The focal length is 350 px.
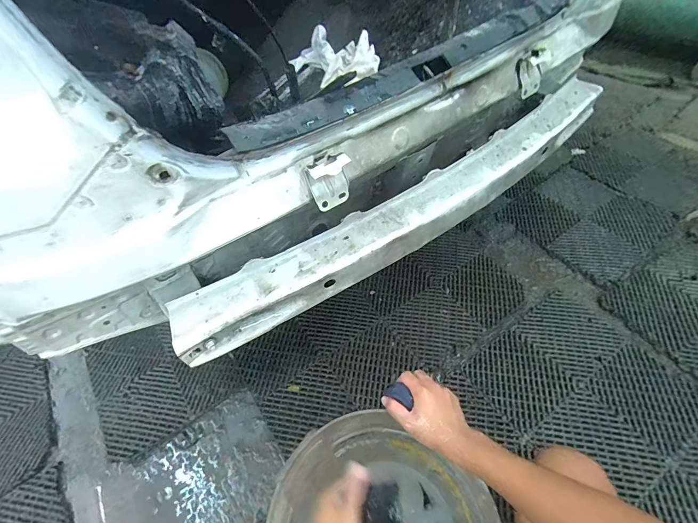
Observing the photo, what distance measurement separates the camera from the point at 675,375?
0.802 meters

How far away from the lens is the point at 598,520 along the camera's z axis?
342mm

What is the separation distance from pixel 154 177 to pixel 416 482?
2.284 ft

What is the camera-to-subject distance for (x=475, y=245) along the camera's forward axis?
1.113m

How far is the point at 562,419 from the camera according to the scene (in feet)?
2.566

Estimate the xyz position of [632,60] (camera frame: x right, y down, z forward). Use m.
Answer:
(1.288, -0.911, 1.599)

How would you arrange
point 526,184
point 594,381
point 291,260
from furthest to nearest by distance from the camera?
point 526,184 > point 594,381 > point 291,260

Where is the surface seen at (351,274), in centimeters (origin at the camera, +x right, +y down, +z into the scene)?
(0.5, 2.2, 58.4)

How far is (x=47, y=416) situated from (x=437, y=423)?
3.308 feet

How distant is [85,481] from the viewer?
80.1 centimetres

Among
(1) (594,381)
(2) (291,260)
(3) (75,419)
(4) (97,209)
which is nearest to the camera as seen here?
(4) (97,209)

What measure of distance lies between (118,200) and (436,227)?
0.473 metres

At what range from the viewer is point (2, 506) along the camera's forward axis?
0.785 metres

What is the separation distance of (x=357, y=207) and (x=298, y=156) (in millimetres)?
328

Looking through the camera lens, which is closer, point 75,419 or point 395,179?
point 395,179

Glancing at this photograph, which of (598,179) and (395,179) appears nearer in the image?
(395,179)

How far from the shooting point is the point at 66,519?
0.765m

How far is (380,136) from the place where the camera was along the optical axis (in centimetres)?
49.9

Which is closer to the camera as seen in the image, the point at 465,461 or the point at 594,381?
the point at 465,461

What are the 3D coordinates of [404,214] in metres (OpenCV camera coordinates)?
(0.096, -0.081, 0.610)

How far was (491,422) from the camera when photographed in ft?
2.608

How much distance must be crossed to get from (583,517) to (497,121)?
785 millimetres

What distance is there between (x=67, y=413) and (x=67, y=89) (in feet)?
3.159
